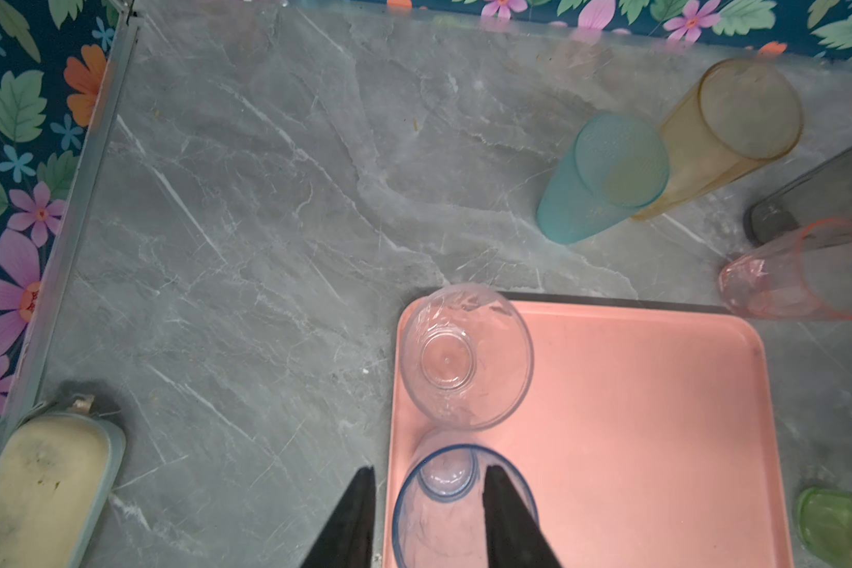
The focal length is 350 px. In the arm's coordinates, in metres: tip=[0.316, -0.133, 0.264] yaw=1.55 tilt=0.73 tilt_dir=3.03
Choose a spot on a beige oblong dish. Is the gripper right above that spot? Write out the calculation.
Beige oblong dish: pixel (37, 491)
Where the gripper would land: (417, 413)
Offset right in the picture ≈ -0.290 m
Offset up in the picture ≈ -0.048 m
Picture right, in the arm's axes = (cos(yaw), sin(yaw)) = (cos(1.55), sin(1.55)) = (0.021, 1.000)
Picture up, in the arm's axes = (-sin(yaw), cos(yaw)) = (-1.000, 0.021)
Move = offset right × picture right + offset up × picture up = -0.290 × (0.021, 1.000) + (-0.048) × (-1.000, 0.021) = (0.042, -0.291) m
Goal = tip + move = (0.316, -0.133) + (0.042, -0.291) = (0.358, -0.424) m
Length of the move = √(0.042² + (-0.291)²) = 0.294 m
Lined up (within 0.02 m)? 0.294 ≥ 0.02, so no
